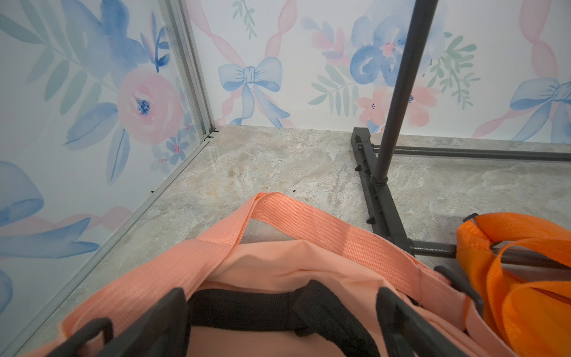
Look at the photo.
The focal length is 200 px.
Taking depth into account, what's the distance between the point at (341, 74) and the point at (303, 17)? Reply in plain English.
Roughly 12 cm.
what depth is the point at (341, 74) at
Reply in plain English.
Maybe 39 cm.
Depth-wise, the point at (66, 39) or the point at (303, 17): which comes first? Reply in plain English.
Should be the point at (66, 39).
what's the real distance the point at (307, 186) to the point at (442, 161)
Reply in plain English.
I get 23 cm.
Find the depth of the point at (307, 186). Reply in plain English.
The camera is 30 cm from the point at (307, 186).
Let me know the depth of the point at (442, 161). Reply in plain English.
Somewhere near 33 cm.
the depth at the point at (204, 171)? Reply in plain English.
The depth is 33 cm.
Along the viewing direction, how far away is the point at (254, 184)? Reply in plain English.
Estimated at 31 cm.
